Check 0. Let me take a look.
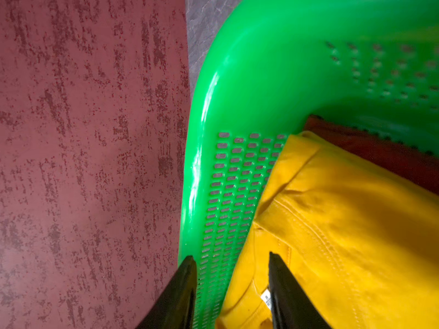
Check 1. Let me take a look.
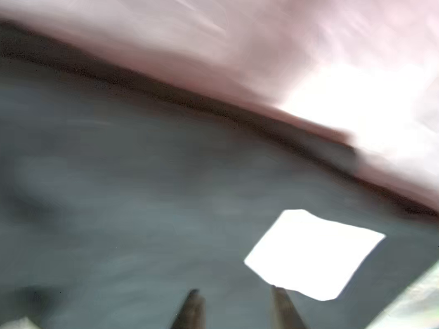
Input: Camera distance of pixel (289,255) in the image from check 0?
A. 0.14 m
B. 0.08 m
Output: A.
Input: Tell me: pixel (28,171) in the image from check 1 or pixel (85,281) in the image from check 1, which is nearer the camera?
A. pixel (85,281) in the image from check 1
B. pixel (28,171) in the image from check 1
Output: B.
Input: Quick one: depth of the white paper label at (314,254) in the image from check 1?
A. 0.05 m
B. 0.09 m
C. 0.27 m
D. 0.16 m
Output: D.
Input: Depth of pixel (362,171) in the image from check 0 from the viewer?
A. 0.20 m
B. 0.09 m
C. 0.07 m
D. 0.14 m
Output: B.
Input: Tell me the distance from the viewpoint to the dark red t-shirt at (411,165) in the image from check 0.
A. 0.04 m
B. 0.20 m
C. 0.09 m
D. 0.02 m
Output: C.
